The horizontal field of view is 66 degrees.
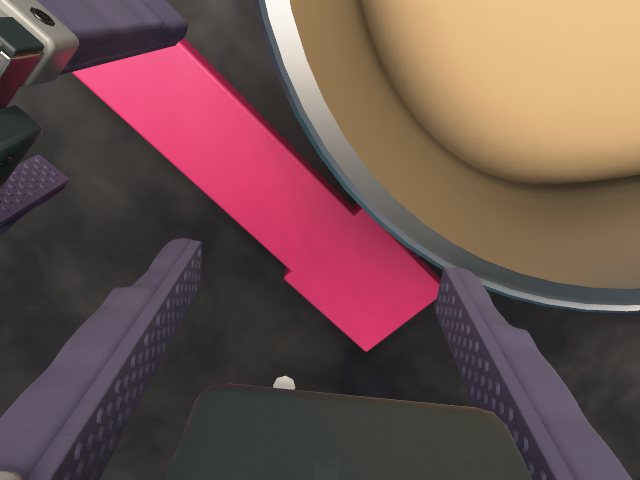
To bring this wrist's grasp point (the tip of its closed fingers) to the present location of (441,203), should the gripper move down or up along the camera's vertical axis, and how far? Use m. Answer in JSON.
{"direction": "up", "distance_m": 0.028}

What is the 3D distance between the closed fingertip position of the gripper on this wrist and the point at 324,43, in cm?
9.2

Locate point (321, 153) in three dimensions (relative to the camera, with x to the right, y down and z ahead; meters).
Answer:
(0.001, -0.034, 0.194)

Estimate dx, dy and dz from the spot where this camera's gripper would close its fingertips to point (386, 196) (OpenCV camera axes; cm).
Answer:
(2.7, -3.0, 3.3)

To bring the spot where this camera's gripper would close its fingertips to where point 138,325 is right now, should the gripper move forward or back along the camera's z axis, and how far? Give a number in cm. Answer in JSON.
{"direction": "back", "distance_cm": 5.5}

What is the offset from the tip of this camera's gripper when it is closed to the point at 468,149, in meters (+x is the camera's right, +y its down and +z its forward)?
(0.072, -0.056, 0.073)

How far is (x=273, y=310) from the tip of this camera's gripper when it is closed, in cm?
18.5

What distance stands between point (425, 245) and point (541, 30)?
0.10 m

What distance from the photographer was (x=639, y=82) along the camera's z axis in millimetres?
210

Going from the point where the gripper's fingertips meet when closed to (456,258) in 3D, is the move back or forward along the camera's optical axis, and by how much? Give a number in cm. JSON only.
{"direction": "forward", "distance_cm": 4.3}

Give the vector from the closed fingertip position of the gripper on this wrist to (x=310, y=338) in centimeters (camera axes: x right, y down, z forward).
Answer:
(-0.7, 5.9, 18.7)

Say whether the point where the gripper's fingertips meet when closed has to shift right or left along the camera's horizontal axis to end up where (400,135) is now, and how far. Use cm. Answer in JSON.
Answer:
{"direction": "right", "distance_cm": 3.6}

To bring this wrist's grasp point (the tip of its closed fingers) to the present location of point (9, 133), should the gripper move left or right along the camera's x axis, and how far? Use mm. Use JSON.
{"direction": "left", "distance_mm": 60}

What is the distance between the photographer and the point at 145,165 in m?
0.31

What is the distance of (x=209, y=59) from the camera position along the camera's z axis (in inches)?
11.06

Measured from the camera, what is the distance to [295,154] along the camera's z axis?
28.9cm

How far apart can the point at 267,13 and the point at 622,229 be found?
0.626 ft

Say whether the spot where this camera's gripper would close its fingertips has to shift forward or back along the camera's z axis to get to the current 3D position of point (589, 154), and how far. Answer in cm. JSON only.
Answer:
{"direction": "forward", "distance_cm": 6.4}

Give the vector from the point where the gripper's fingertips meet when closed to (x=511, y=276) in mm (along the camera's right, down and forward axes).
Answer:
(83, 4, 46)

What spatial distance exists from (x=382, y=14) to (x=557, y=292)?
14.5 centimetres
